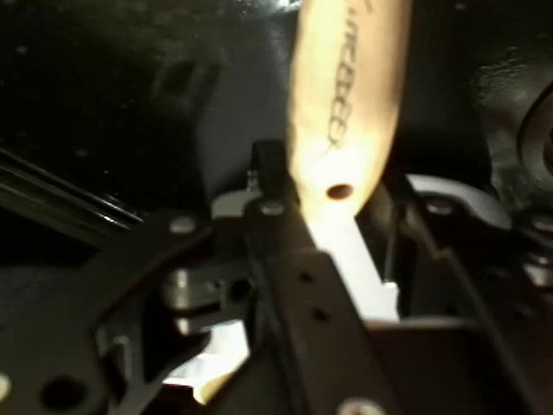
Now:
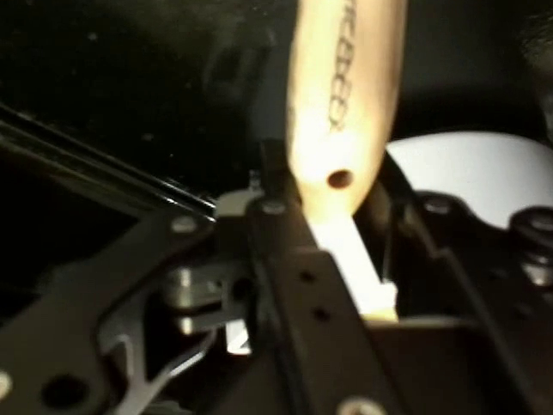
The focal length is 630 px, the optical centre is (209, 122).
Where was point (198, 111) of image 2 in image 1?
[136, 131]
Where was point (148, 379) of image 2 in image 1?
on the gripper
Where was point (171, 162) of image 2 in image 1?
[106, 179]
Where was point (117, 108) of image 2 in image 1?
[49, 123]
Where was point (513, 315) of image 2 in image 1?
on the gripper
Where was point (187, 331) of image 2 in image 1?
on the gripper
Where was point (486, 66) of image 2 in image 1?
[434, 111]
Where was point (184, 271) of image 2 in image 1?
on the gripper
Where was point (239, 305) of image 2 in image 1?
on the gripper
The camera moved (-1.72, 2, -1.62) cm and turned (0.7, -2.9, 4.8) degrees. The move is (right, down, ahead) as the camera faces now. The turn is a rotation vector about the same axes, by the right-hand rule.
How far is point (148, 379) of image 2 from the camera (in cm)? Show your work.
Match in image 1: it moves with the camera, so can't triangulate
Depth ≈ 10.9 cm
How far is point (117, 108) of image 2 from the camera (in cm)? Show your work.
Match in image 1: (49, 123)
Lens distortion: small
Without the rotation = (49, 123) rotated by (-0.7, 2.9, -4.8) degrees = (83, 143)
Parallax in y = 143 − 108 = 35 px
Pixels from centre = 143 − 122 = 21 px
Depth = (focal length × move down − pixels from centre × move ahead) ÷ parallax = (630 × 2 − 21 × (-1.62)) ÷ 35 = (1260 − (-34.02)) ÷ 35 = 1294.02 ÷ 35 = 37.0 cm
